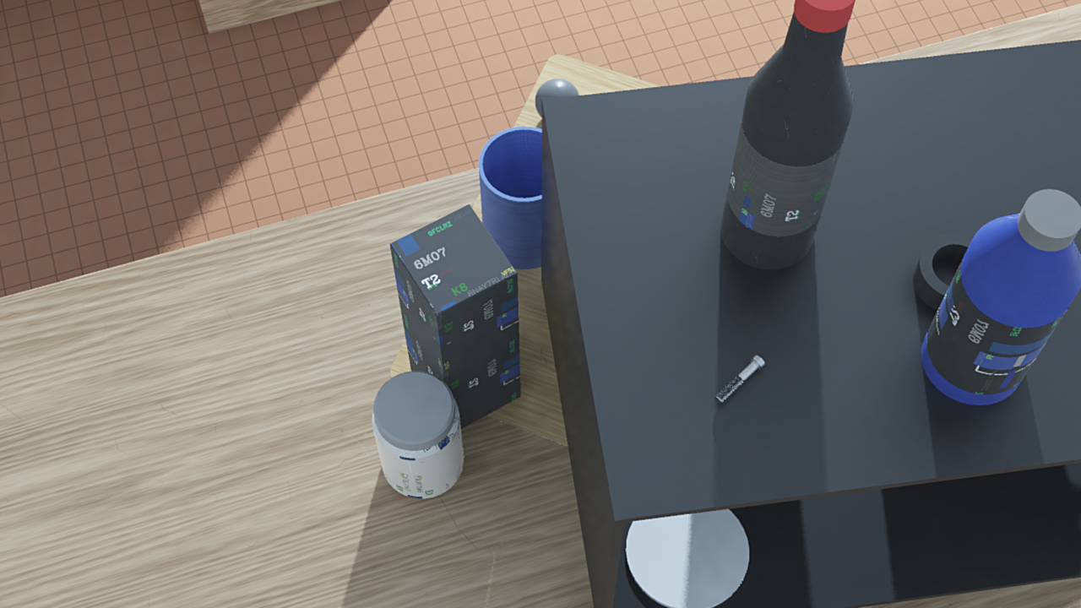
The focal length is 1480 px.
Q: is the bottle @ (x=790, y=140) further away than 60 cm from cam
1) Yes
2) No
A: 1)
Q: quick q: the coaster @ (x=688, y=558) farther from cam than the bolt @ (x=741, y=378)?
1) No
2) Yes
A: 2)
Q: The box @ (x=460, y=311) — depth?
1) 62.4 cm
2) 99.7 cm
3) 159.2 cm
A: 2)
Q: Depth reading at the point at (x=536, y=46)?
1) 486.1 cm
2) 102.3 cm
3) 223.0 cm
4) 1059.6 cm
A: 3)
